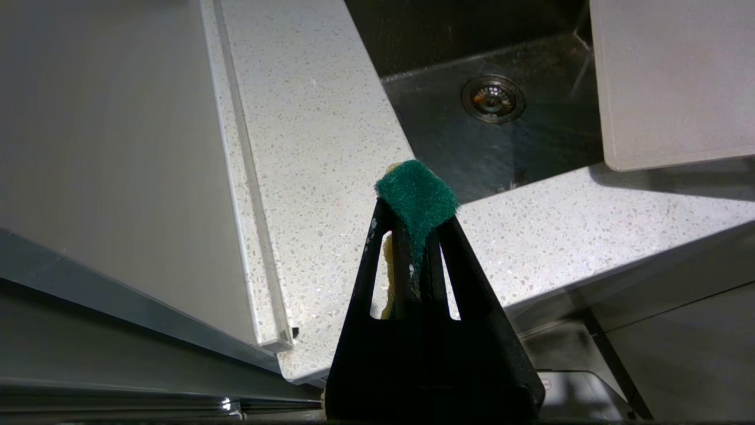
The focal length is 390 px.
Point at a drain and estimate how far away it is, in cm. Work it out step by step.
Pixel: (491, 93)
Endpoints: (462, 99), (523, 99)
Size in the image = 523 - 462 = 61 px
Physical size: about 11.5 cm
Depth = focal length * physical size / size in the image = 390 * 11.5 / 61 = 73.5 cm
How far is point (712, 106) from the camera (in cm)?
31.0
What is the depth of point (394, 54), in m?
0.696
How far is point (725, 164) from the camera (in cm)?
36.1
